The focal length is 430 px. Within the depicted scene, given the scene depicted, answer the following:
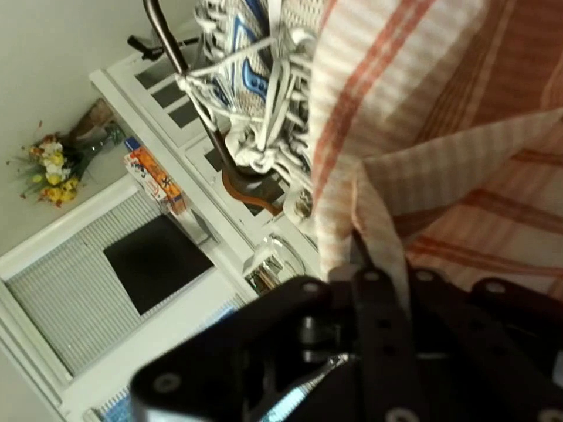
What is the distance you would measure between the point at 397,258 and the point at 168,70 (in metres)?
2.097

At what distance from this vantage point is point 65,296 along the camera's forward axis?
1958 millimetres

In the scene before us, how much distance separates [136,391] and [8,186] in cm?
228.8

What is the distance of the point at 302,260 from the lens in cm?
176.6

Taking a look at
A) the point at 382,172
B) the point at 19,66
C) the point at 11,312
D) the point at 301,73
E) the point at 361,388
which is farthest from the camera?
the point at 11,312

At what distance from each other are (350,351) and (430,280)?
1.22 inches

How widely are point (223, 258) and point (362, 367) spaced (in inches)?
72.52

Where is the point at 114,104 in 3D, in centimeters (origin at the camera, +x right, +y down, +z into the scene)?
(-73.4, -46.9, 191.9)

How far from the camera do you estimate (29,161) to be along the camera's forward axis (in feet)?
6.442

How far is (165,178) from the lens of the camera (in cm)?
180.5

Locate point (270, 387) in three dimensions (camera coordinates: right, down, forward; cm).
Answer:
(-0.3, 4.4, 10.7)

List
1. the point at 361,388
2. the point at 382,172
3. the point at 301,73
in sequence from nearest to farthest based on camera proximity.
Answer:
the point at 361,388 < the point at 382,172 < the point at 301,73

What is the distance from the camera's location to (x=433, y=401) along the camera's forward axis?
0.266 ft

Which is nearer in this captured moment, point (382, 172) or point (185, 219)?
point (382, 172)

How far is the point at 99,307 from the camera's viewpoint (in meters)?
1.950

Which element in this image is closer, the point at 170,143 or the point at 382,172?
the point at 382,172

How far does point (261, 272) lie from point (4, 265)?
3.741ft

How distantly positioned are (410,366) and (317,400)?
0.063 ft

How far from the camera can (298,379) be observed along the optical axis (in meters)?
0.117

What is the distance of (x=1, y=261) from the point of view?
1944 mm

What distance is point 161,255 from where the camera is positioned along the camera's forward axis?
1.865 meters

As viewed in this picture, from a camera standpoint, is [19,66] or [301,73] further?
[19,66]

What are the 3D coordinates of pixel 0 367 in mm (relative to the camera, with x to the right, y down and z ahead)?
(-1227, 687, 1911)
